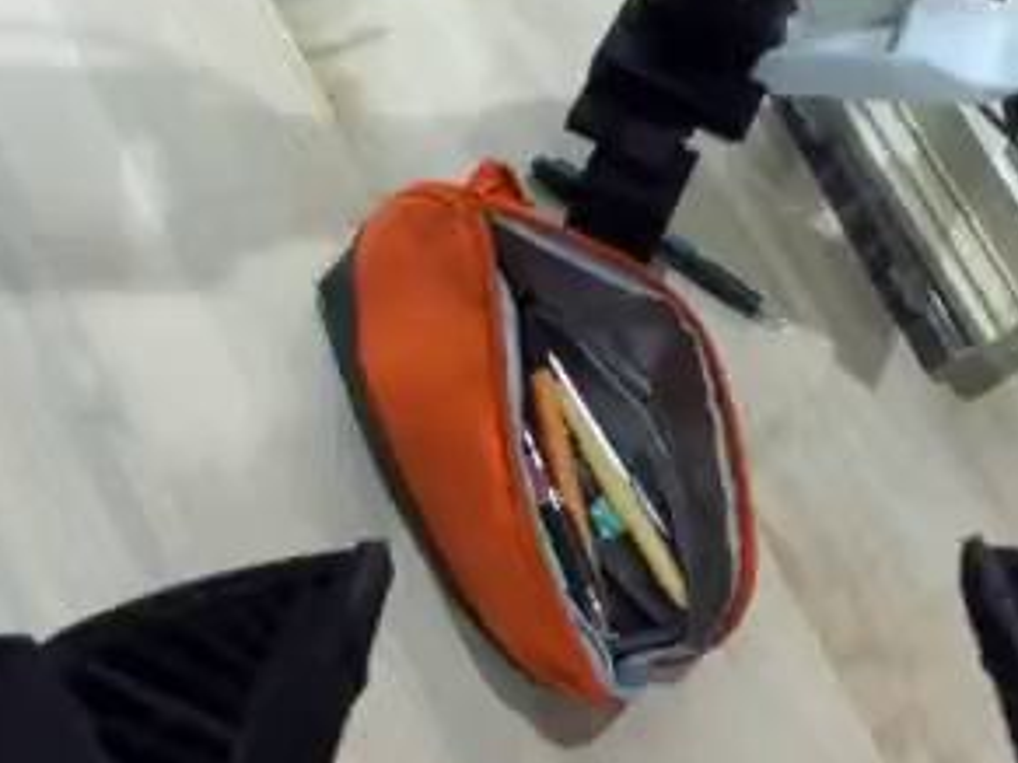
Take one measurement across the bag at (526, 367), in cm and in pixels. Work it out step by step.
Real size ≈ 21.4 cm
Endpoints: (434, 183), (678, 671)
Apparent size = sqrt((678 - 434)^2 + (671 - 183)^2) = 546 px
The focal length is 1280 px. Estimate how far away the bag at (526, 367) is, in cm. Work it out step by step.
Depth = focal length * real size / apparent size = 1280 * 21.4 / 546 = 50.2 cm
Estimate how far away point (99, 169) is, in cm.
52.7
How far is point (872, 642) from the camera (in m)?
0.60
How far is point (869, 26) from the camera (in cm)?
48.5
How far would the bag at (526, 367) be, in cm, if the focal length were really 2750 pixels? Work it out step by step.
Depth = focal length * real size / apparent size = 2750 * 21.4 / 546 = 107.8 cm
